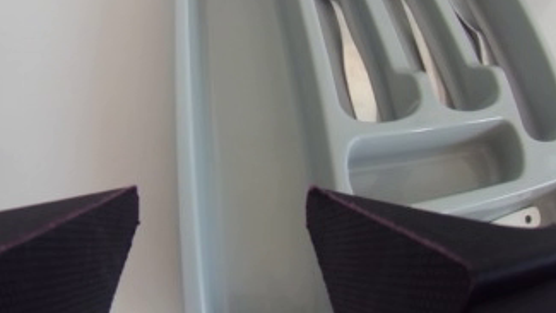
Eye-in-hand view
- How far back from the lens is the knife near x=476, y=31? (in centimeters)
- 30.6 centimeters
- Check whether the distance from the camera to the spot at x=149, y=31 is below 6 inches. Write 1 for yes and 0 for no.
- 0
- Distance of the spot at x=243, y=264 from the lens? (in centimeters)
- 22.8 centimeters
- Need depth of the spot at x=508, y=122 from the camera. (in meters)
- 0.226 meters
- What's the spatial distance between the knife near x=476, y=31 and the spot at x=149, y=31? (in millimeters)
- 286 millimeters
